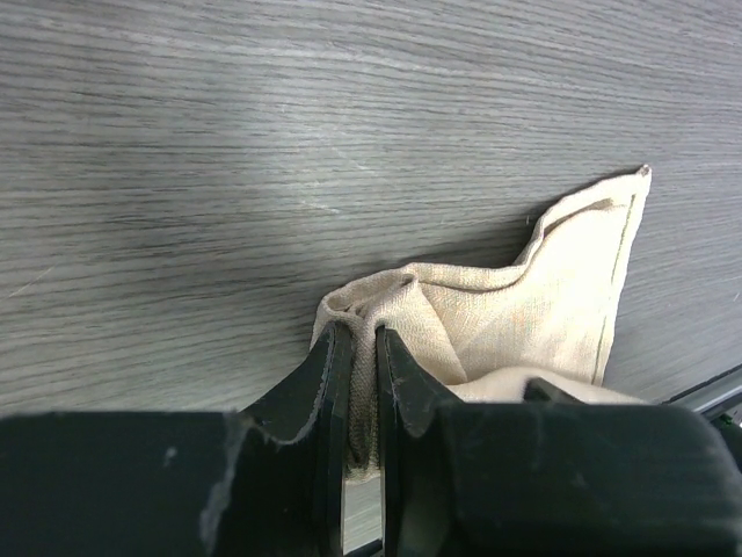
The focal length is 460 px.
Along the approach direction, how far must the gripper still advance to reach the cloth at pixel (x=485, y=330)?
1 inch.
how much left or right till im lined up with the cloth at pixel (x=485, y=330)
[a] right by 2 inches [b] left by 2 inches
a
